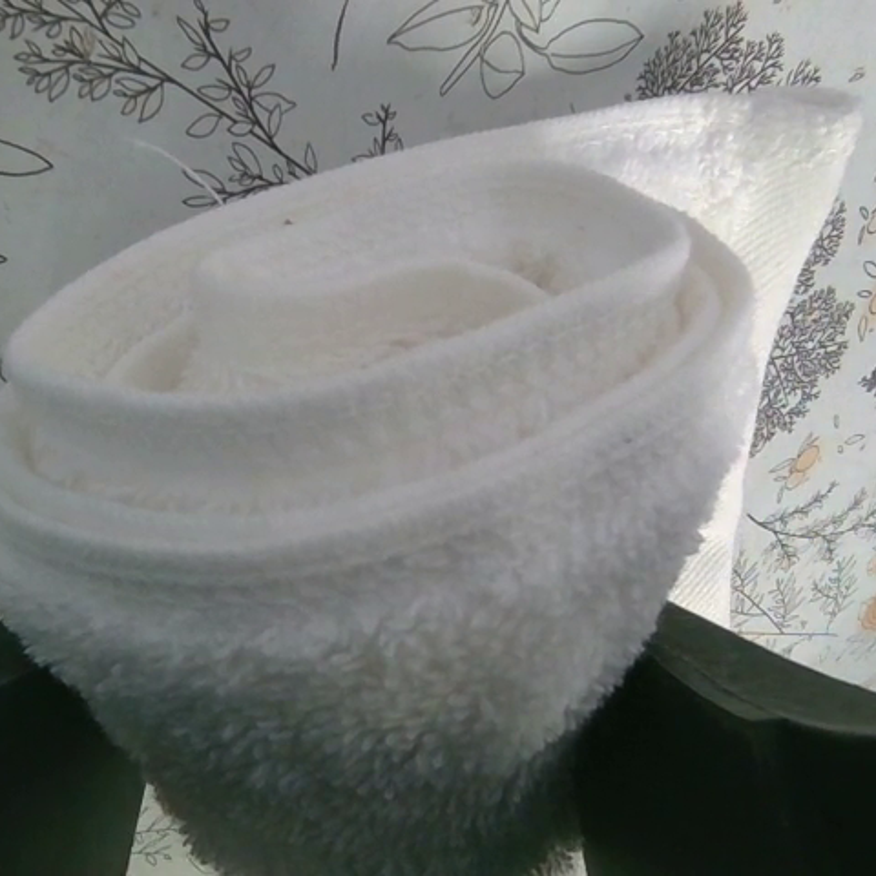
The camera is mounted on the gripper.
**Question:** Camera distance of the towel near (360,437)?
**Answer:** 91 mm

